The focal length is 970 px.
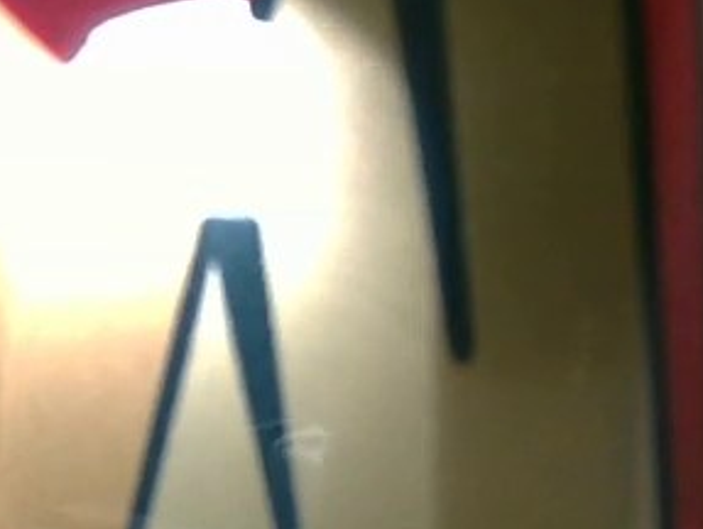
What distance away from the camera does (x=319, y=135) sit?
0.05 metres

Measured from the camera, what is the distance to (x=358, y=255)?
5.1 centimetres

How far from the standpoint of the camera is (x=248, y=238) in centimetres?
5.1

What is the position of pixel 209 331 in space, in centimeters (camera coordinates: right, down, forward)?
(-0.7, 0.3, 5.1)

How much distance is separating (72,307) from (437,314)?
19 millimetres

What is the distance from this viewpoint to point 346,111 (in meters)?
0.05

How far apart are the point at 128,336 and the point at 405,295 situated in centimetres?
1.5

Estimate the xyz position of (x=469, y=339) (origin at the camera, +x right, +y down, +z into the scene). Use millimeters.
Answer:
(6, 4, 53)

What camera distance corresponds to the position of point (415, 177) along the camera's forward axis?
0.05 metres

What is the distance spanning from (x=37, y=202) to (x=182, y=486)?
0.66 inches

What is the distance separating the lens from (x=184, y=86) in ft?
0.16

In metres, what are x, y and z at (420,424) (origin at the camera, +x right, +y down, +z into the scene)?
(0.004, 0.008, 0.053)

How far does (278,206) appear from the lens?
0.165 feet

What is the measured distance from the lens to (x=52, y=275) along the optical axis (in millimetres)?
50

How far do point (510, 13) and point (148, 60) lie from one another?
0.062 feet

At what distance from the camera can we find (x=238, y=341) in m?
0.05

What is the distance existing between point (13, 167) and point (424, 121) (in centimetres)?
2.1
